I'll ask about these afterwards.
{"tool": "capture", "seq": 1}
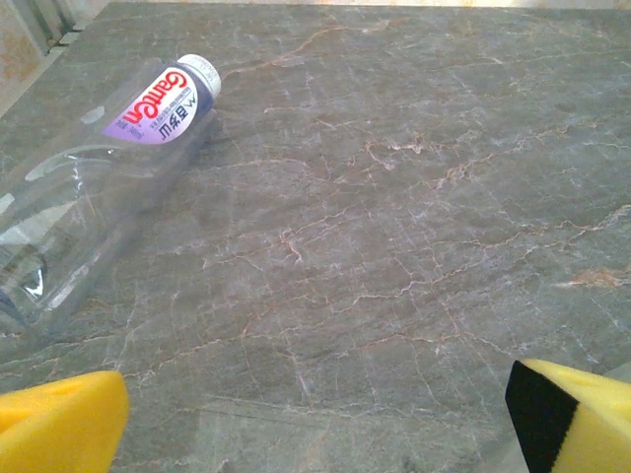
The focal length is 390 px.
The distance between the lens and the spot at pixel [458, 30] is 35 cm.
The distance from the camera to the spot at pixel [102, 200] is 20 cm.
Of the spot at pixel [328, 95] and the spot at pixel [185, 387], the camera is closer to the spot at pixel [185, 387].
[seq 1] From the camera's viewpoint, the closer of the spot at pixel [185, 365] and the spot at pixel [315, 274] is the spot at pixel [185, 365].
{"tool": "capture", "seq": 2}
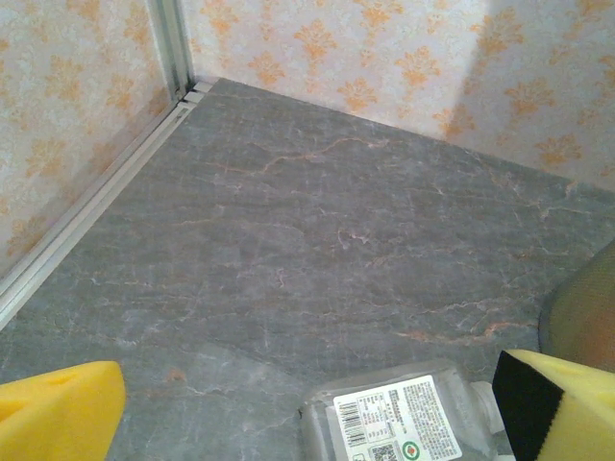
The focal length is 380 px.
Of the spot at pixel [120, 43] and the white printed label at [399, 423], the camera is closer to the white printed label at [399, 423].
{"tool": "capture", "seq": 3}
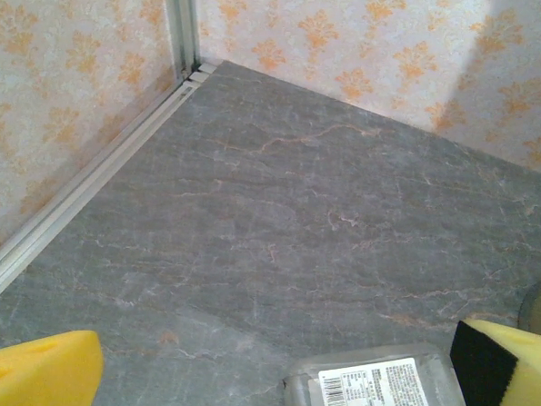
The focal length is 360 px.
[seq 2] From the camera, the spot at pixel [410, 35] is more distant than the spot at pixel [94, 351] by 11 cm.
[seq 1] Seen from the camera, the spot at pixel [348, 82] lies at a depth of 30 cm.
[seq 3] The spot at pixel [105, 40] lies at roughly 46 cm from the camera.
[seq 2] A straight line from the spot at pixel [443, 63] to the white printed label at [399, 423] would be 42 cm long.
